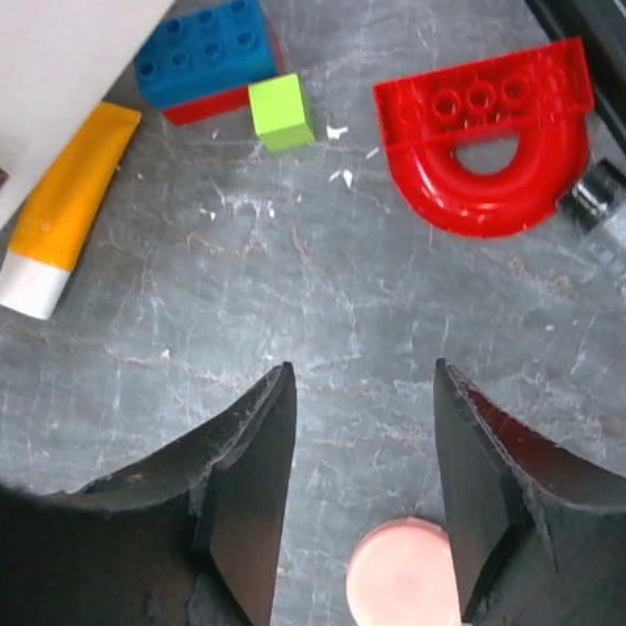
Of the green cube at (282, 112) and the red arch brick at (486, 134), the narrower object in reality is the green cube.
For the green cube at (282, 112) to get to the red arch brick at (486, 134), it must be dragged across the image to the right.
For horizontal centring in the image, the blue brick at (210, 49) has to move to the right.
